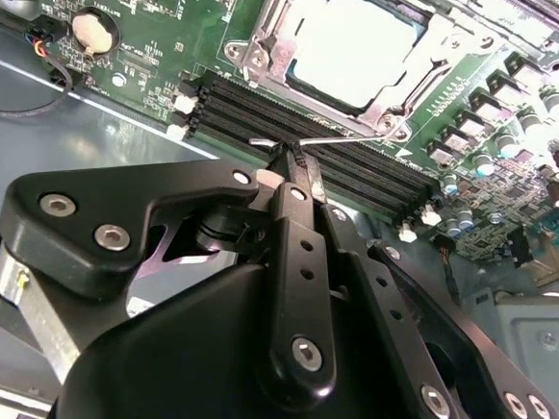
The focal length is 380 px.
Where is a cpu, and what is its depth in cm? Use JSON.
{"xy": [353, 41], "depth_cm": 16.1}
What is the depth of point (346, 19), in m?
0.155
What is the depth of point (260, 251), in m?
0.108
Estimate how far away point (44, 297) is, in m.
0.068
